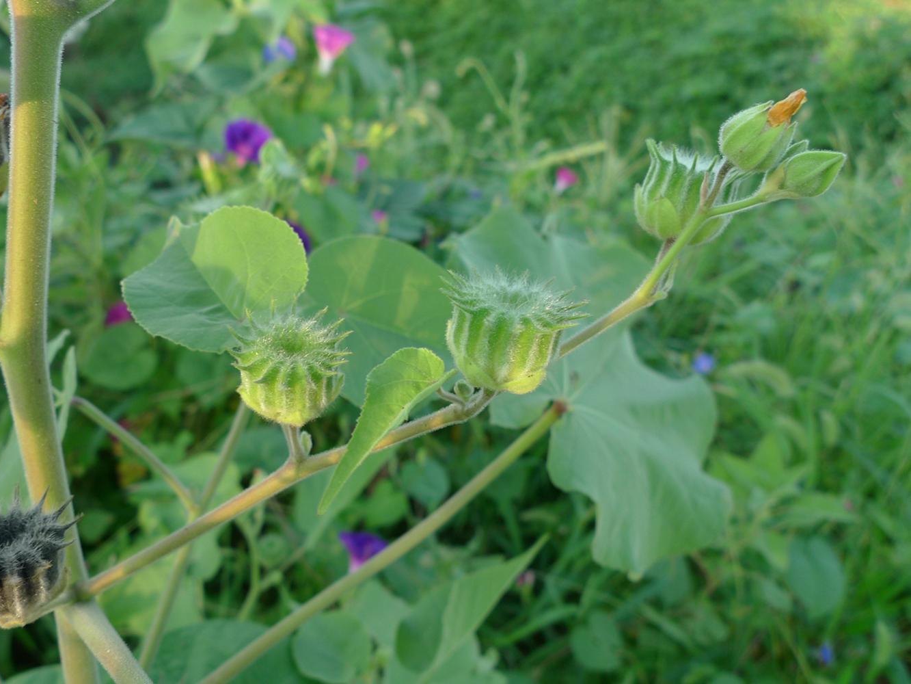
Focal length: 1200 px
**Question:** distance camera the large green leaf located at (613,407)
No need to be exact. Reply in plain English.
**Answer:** The large green leaf located at (613,407) is at a depth of 28 cm.

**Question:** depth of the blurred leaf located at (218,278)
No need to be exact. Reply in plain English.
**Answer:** Seen from the camera, the blurred leaf located at (218,278) lies at a depth of 21 cm.

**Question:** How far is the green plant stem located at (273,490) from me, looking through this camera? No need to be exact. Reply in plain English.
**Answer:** The green plant stem located at (273,490) has a depth from the camera of 19 cm.

